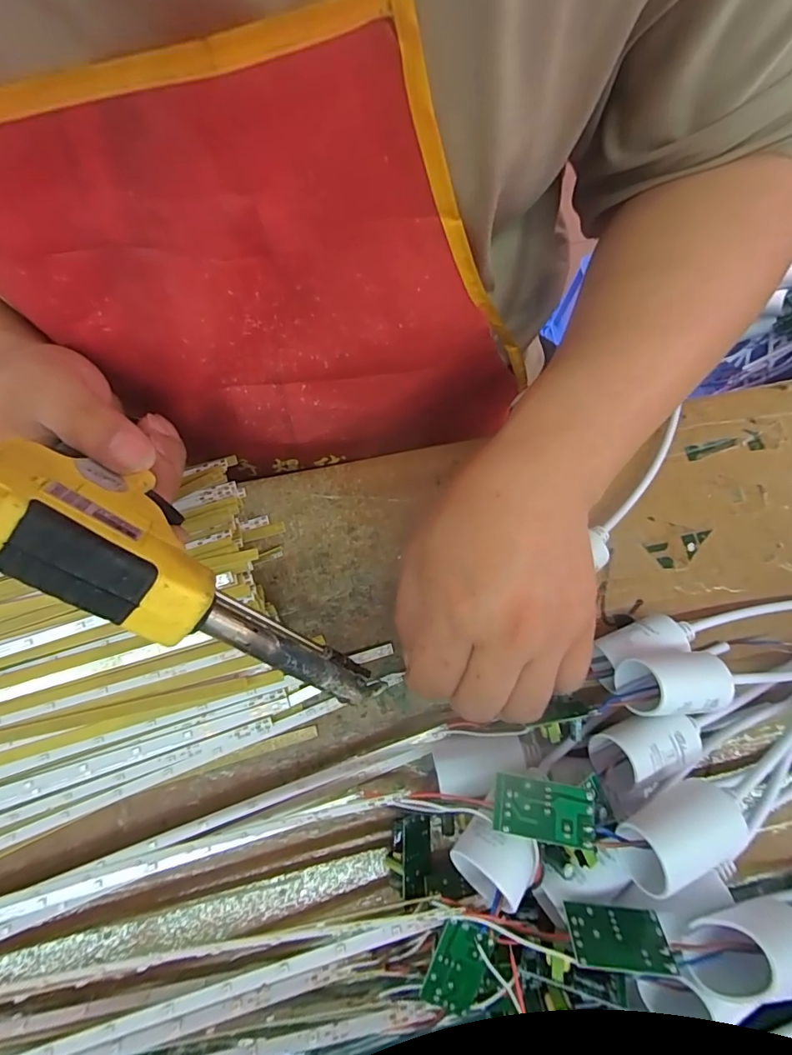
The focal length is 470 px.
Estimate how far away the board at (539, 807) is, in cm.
18.8
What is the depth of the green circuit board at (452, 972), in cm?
19.2
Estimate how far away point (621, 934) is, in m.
0.171
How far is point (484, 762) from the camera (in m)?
0.225
